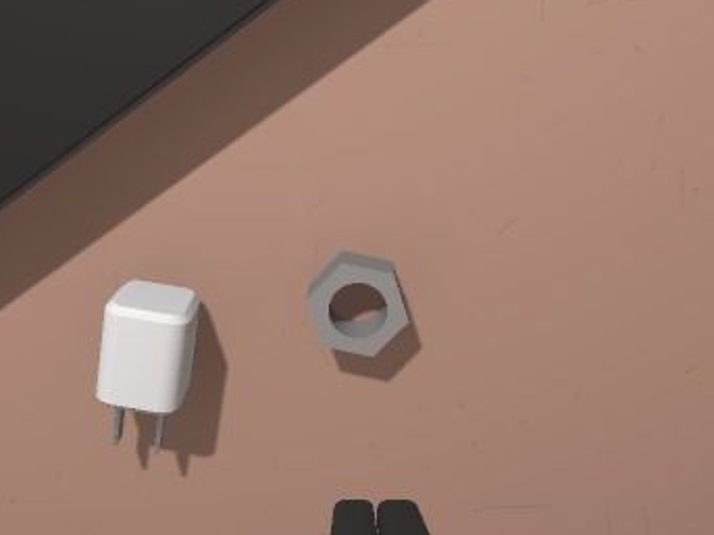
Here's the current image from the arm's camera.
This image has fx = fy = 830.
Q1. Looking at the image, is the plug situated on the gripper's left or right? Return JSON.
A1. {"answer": "left"}

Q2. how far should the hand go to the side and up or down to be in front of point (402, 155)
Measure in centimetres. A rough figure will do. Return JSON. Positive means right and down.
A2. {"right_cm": 2, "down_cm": -3}

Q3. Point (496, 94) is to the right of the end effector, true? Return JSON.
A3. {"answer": true}

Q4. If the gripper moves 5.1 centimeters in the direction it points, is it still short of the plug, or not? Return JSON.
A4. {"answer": true}

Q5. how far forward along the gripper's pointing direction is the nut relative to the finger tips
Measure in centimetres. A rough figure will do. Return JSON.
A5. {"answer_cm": 11}

